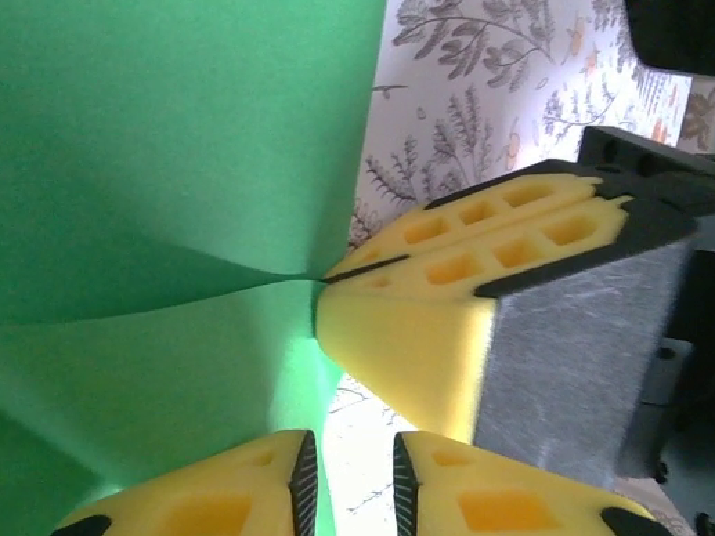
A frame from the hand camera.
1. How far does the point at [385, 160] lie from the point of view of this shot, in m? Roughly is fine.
Approximately 0.13 meters.
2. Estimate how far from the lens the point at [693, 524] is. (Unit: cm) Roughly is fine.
Approximately 11 centimeters.
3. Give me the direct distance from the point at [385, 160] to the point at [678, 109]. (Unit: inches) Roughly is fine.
Approximately 19 inches.
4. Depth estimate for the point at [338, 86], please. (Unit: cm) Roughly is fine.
Approximately 11 centimeters.
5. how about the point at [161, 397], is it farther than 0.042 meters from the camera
Yes.
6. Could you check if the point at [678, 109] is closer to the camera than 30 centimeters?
No.
